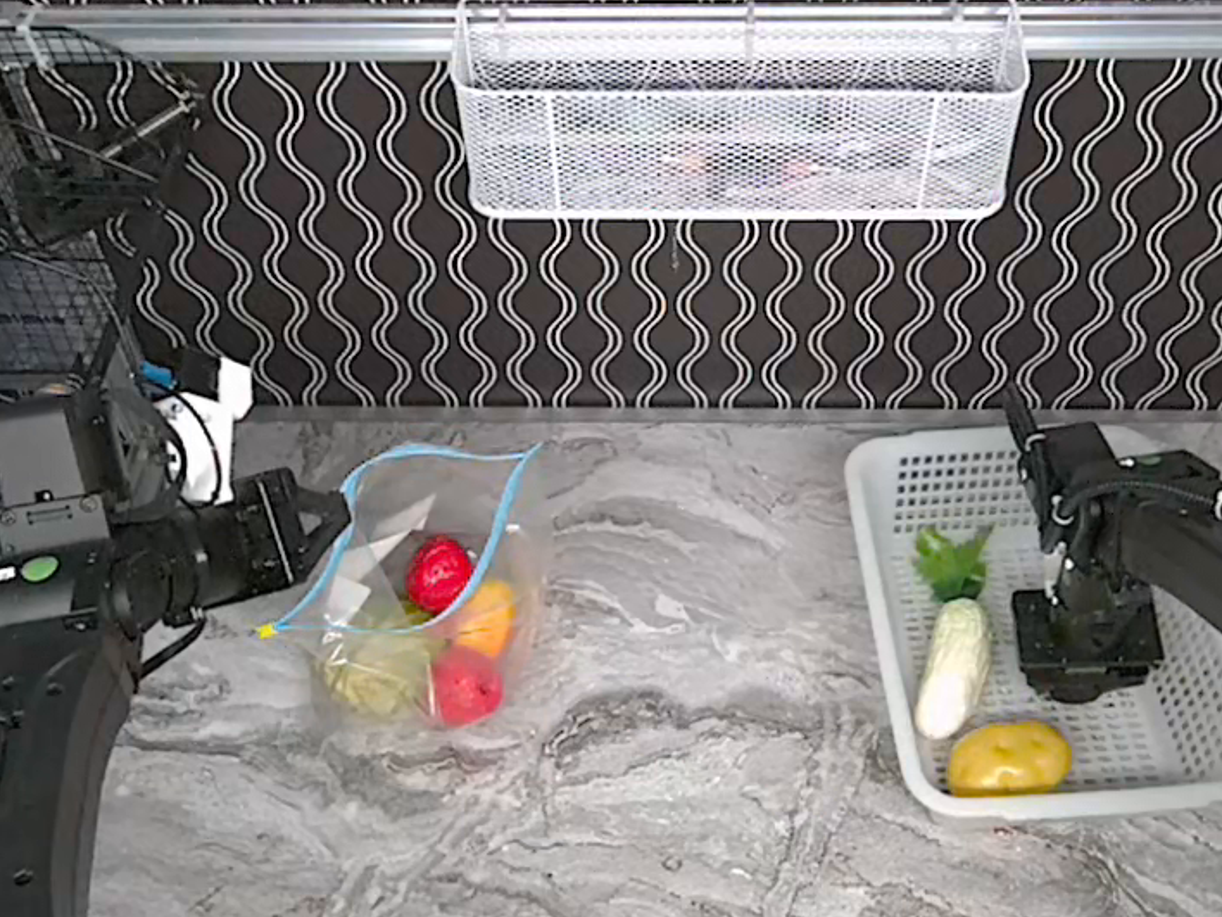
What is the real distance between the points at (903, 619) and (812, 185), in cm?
36.4
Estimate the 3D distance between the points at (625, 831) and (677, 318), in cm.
48.4
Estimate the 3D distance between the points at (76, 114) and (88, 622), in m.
0.639
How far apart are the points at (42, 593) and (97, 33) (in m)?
0.560
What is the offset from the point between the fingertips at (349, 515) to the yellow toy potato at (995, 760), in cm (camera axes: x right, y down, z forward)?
43.7, 17.4, 11.7
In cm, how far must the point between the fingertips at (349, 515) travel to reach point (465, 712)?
21.0
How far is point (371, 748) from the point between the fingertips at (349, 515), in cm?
25.8
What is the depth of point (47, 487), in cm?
62.0
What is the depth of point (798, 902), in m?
0.932
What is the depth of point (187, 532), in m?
0.697
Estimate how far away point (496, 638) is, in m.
1.029
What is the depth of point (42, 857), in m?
0.475
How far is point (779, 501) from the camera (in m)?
1.169
